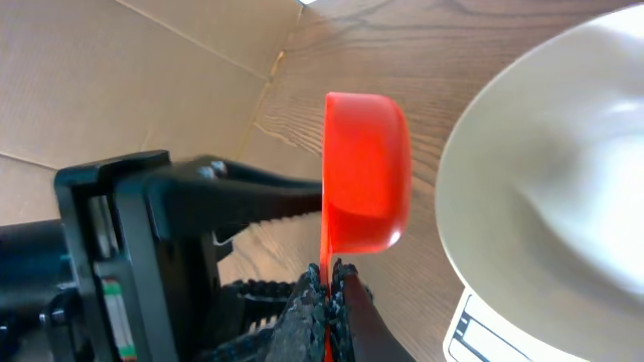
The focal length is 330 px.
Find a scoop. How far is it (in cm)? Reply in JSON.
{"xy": [367, 152], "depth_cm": 9.9}
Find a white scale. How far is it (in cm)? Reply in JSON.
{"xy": [484, 340], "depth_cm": 23.8}
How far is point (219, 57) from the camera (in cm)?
78.5
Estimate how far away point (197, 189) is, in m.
0.104
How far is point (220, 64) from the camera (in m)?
0.790
